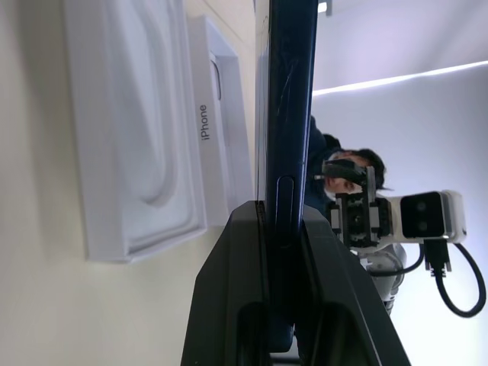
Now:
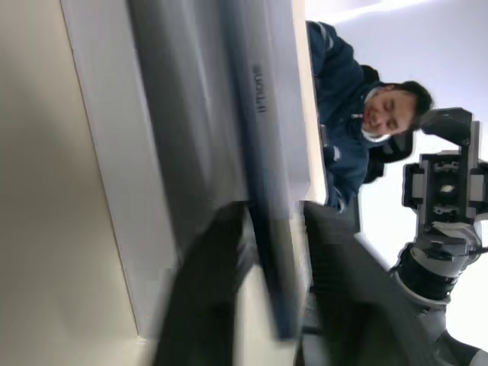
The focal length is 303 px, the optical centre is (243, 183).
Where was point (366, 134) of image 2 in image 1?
[328, 194]
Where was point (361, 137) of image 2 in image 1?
[325, 197]
